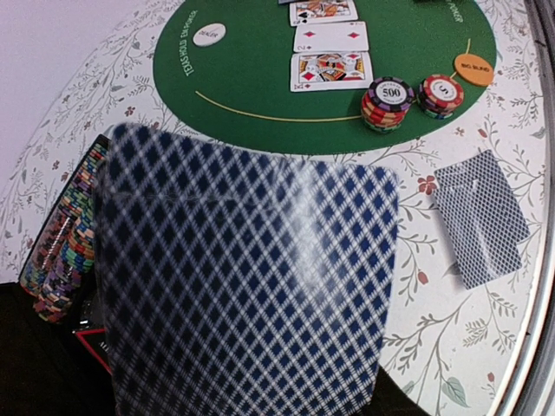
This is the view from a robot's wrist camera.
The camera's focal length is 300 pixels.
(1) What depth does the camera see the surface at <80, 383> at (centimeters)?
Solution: 18.4 cm.
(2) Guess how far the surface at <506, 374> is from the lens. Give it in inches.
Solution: 6.1 in.
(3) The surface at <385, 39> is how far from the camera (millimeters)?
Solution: 289 mm.
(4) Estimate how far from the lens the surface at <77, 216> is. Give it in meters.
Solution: 0.252 m.
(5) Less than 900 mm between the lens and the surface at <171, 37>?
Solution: Yep.
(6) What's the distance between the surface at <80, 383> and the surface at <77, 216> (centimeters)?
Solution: 16.1 cm.
